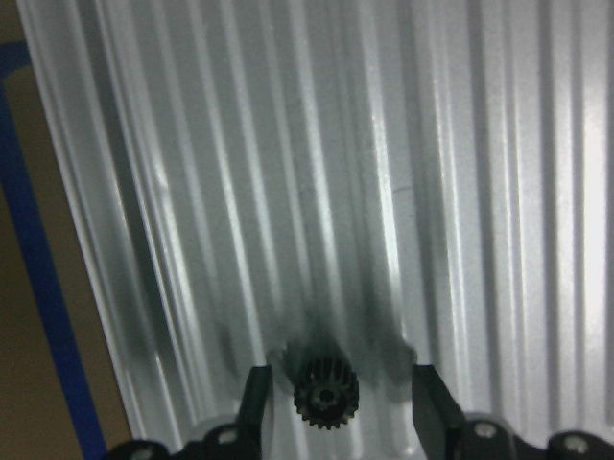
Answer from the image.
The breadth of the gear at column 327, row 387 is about 0.02 meters.
